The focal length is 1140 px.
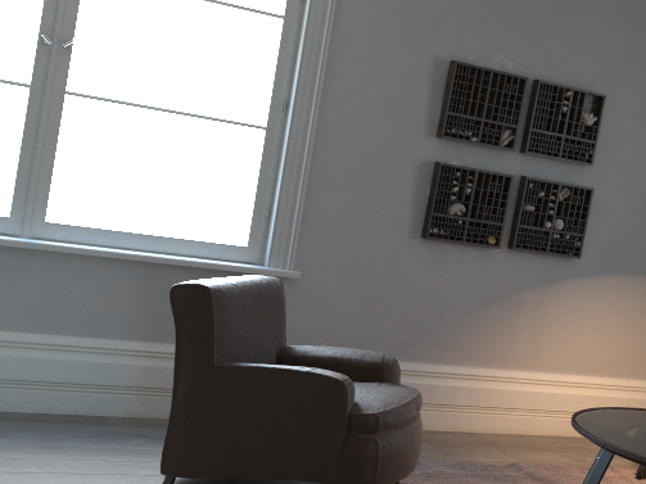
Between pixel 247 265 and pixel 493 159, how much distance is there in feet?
4.93

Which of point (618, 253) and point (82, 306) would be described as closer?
point (82, 306)

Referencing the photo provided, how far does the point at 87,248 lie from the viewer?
5345mm

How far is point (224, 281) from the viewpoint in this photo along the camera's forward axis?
4.56 metres

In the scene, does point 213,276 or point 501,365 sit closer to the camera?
point 213,276

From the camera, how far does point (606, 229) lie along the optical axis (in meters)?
6.53

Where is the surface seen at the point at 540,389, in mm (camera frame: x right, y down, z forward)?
(1238, 845, 6441)

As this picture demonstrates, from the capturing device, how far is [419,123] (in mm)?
5989

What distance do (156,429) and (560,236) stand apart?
250 cm

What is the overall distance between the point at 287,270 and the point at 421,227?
0.80 metres

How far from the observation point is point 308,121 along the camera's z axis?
5.73m

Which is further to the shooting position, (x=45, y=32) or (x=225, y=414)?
(x=45, y=32)

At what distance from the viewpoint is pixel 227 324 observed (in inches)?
175

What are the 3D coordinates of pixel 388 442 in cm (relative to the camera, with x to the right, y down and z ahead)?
(25, 75, 429)

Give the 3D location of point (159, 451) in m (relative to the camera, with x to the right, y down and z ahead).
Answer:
(-0.69, 0.89, 4.99)

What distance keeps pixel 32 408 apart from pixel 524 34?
318cm

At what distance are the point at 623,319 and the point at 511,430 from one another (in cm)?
98

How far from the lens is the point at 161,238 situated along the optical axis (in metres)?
5.57

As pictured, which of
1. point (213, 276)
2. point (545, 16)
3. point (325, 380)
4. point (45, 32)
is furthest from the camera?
point (545, 16)

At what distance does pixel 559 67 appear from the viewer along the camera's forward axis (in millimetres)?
6287

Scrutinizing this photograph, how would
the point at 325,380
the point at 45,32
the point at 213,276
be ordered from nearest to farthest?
the point at 325,380, the point at 45,32, the point at 213,276

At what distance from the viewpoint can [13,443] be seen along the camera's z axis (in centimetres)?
480

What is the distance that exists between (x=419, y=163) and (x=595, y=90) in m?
1.20
